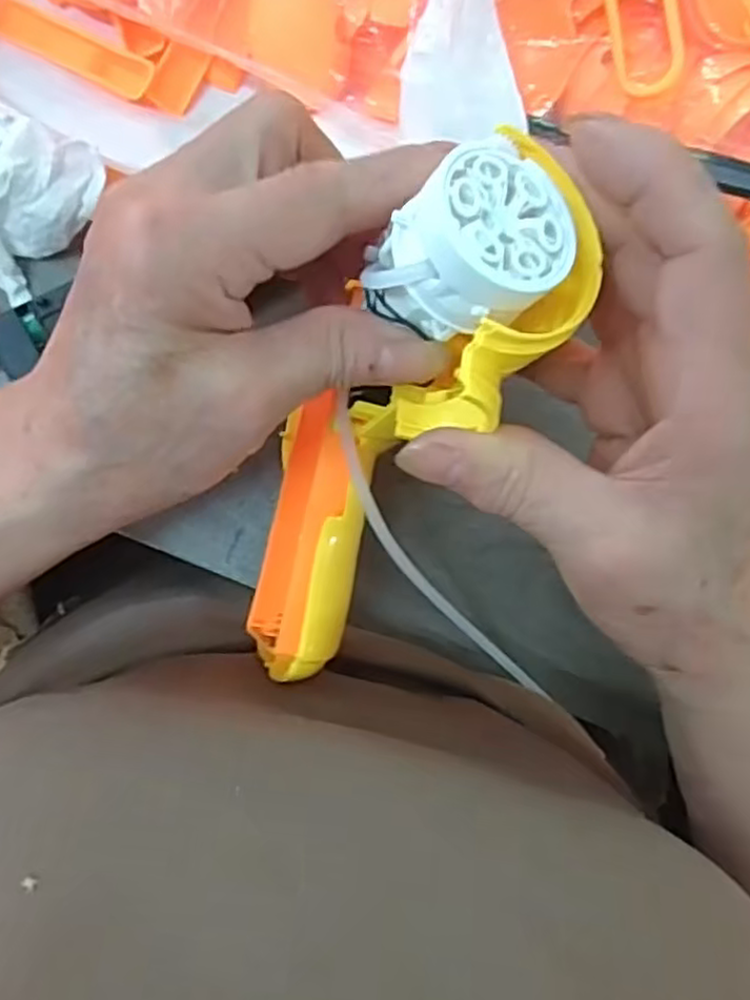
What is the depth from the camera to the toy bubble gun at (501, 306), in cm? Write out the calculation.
Edges: (515, 129), (273, 679)
Physical size parallel to the image plane ≈ 15.5 cm
Apparent size = √((515 - 273)² + (679 - 129)²) = 601 px
Focal length ≈ 750 px
Distance = focal length · physical size / apparent size = 750 · 15.5 / 601 = 19.3 cm
